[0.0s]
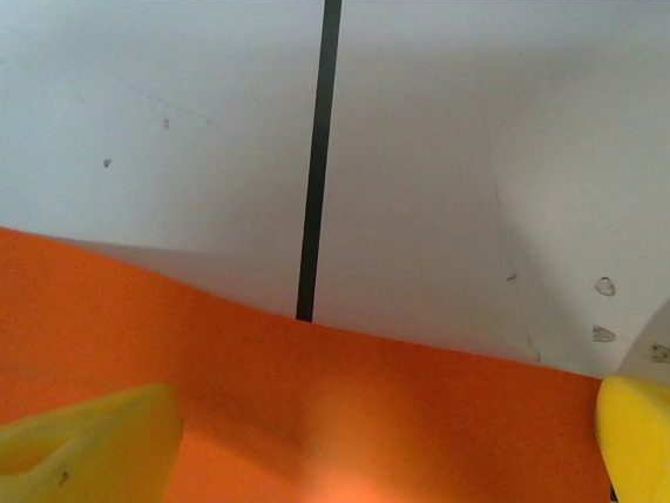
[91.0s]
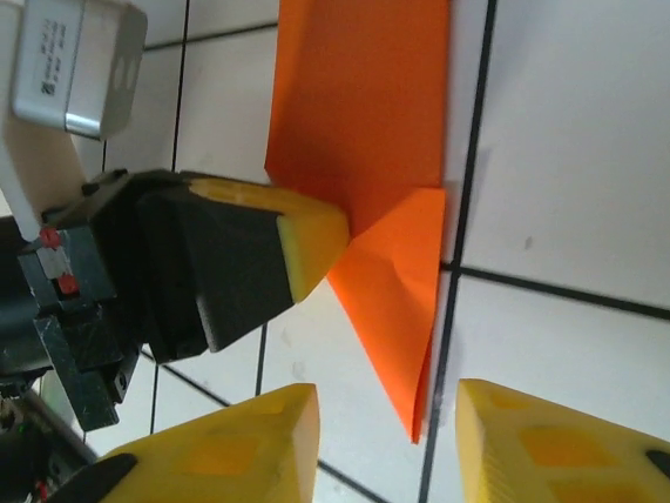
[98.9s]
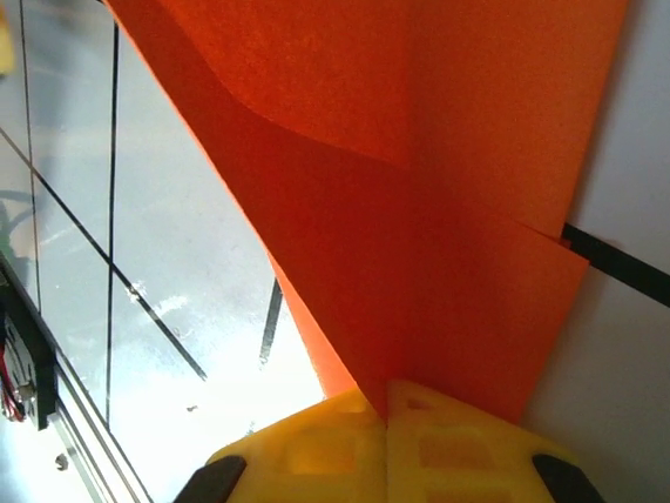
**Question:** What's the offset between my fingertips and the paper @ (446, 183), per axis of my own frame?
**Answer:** 0.9 centimeters right, then 4.6 centimeters up, then 0.3 centimeters forward

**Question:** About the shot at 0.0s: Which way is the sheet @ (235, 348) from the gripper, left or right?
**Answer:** Left

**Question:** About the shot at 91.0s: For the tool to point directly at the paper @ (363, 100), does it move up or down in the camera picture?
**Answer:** Up

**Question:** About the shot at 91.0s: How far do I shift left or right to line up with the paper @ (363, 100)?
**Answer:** 0.7 centimeters left

